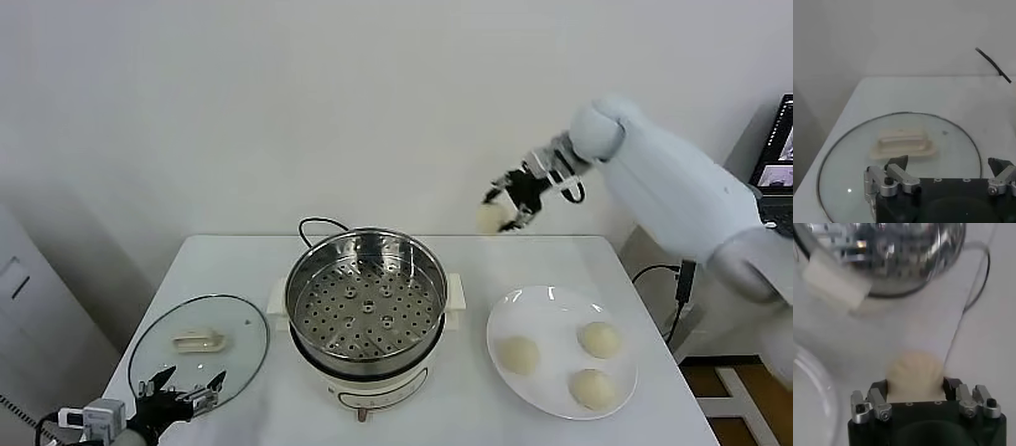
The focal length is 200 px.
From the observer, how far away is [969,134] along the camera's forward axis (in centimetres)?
41.3

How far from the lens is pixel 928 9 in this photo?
53.0 centimetres

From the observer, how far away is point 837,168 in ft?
1.182

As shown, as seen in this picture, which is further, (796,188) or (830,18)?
(796,188)

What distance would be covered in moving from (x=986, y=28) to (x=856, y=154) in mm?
478

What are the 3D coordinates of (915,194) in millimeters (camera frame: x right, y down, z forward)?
(8, 59, 143)

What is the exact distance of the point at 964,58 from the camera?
597mm

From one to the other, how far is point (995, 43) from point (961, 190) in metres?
0.548

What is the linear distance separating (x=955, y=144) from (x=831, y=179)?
22.7cm

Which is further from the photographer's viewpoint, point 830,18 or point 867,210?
point 830,18

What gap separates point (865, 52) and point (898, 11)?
0.153 m

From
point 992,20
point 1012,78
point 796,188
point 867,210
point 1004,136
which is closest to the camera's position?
point 867,210

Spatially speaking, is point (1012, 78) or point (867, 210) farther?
point (1012, 78)

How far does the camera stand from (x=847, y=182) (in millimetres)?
336

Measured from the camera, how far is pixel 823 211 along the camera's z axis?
303 mm

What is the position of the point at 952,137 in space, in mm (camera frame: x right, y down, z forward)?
(99, 55, 403)

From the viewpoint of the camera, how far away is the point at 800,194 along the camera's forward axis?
13.09 inches

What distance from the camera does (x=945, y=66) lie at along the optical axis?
2.029 feet

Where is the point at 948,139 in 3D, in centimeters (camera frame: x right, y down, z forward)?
(9.2, 5.7, 40.2)

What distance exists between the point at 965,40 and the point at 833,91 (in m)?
0.450

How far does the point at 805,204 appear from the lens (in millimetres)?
317

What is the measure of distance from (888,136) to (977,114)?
0.247m

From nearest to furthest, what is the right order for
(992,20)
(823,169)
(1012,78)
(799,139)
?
1. (823,169)
2. (992,20)
3. (1012,78)
4. (799,139)
